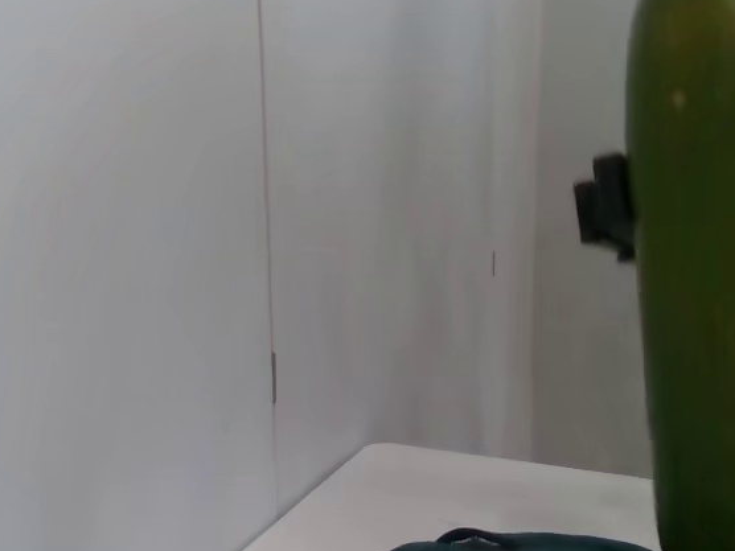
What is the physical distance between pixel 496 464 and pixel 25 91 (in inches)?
23.78

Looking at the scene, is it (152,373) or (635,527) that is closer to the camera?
(152,373)

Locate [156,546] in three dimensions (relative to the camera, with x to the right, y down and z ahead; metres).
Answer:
(-0.141, 0.182, 0.546)

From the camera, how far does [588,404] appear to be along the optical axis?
1.702 meters

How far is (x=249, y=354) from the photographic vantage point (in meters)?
0.637

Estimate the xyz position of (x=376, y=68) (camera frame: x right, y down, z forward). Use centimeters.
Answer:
(0.9, -21.5, 83.4)

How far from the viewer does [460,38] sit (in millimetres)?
1106

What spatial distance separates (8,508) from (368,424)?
0.501 m

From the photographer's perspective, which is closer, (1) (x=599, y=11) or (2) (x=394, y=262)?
(2) (x=394, y=262)

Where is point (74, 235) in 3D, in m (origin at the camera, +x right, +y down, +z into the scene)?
(-0.163, -0.022, 0.452)

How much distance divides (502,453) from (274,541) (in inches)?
36.68

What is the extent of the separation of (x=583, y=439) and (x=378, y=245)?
1029 millimetres

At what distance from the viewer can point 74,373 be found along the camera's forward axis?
0.460 m

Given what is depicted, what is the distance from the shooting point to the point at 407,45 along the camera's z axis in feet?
3.006

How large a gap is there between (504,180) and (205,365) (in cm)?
92.7

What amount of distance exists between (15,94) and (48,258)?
3.39 inches

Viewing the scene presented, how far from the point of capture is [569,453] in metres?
1.737

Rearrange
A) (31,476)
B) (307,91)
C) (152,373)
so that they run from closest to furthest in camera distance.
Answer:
(31,476) < (152,373) < (307,91)

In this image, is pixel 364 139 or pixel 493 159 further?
pixel 493 159

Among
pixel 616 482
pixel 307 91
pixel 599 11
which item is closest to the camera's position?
pixel 307 91

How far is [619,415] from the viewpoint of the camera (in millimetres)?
1678

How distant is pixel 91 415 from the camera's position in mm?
476

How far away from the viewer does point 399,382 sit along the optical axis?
972 millimetres
